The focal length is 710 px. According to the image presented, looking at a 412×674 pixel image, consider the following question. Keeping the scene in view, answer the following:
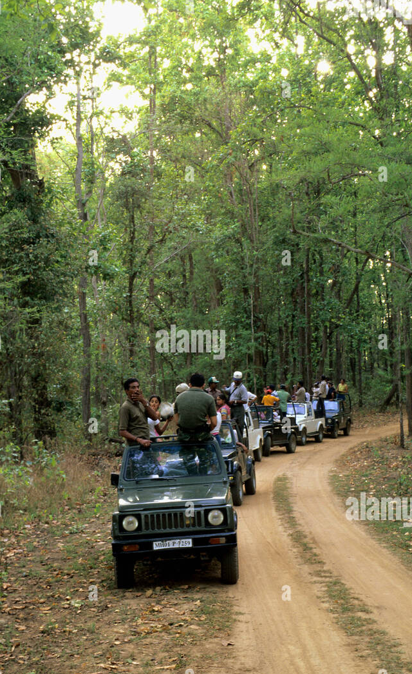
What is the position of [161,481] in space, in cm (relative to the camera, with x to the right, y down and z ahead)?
(-58, 188, 914)

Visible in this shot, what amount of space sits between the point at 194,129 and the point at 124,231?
12.5m

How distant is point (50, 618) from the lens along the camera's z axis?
302 inches

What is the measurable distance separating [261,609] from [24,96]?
1212 cm

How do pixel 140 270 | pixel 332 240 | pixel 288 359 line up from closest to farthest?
pixel 332 240 → pixel 140 270 → pixel 288 359

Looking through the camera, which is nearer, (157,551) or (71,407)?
(157,551)

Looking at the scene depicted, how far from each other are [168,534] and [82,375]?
594 inches

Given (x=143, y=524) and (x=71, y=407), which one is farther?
(x=71, y=407)

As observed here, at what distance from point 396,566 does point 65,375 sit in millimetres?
13888

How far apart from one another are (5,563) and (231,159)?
17788 mm

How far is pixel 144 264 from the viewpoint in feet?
84.4

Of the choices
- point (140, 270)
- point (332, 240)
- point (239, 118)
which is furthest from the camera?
point (239, 118)

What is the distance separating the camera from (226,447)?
13.7m

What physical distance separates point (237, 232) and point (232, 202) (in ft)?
7.51

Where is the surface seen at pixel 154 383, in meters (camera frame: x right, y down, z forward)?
(-2.00, 1.80, 27.14)

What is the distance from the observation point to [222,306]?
40387mm

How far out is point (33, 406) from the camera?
67.0ft

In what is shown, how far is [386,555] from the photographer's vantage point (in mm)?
9954

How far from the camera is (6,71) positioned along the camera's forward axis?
1443 centimetres

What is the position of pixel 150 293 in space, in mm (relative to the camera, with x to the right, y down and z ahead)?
(-2081, -1633, 26749)

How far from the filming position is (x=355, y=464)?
20.3 m

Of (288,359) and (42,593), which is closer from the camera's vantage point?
(42,593)

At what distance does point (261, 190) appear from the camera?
126ft
